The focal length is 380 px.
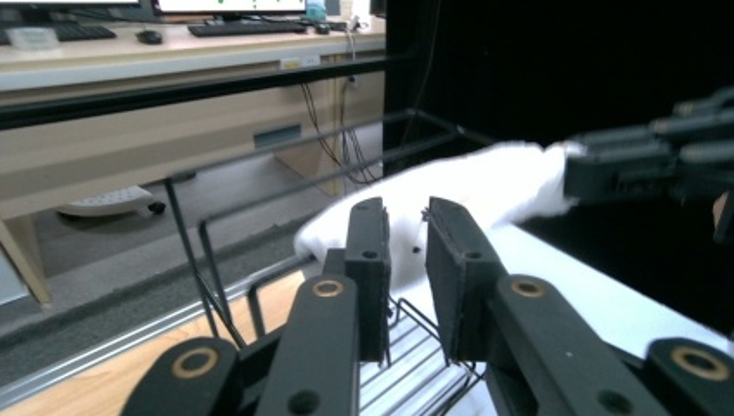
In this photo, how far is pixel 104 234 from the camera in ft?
4.992

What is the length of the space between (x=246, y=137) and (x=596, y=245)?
51.12 inches

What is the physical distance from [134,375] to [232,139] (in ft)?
3.693

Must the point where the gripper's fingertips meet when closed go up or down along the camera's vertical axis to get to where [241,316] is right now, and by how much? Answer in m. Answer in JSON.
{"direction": "down", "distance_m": 0.131}

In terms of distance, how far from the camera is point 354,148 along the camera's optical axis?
6.218 feet

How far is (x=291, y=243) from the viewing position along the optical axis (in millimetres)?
1554

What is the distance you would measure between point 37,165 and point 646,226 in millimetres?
1771

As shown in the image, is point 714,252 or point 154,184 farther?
point 154,184

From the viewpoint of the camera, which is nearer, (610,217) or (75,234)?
(610,217)

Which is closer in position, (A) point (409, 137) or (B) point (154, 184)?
(A) point (409, 137)

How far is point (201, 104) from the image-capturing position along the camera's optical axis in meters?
1.284

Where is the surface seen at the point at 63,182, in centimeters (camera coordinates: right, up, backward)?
(-91.7, 7.7, -112.2)

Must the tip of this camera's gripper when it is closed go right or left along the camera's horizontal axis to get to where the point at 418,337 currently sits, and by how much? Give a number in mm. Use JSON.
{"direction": "right", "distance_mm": 50}

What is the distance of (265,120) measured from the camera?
146.3 centimetres

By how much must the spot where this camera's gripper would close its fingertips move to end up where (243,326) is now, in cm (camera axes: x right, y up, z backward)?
(-16.4, -14.0, -35.3)

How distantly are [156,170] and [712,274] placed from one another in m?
1.705

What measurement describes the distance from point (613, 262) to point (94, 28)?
73.16 inches

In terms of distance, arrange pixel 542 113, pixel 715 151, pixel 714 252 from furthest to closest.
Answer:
pixel 542 113 > pixel 714 252 > pixel 715 151

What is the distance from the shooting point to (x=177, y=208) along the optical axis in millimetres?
217

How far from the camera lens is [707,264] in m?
1.009

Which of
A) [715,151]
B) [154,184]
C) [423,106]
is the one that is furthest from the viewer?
[154,184]

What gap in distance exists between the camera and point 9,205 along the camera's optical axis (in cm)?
106.4

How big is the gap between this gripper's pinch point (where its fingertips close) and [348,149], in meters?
1.778

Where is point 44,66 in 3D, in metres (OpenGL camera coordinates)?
(-0.824, 0.361, -0.951)

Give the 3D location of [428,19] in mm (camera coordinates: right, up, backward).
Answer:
(210, 649, -1290)

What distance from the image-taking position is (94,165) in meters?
1.155

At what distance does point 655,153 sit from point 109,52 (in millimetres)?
1312
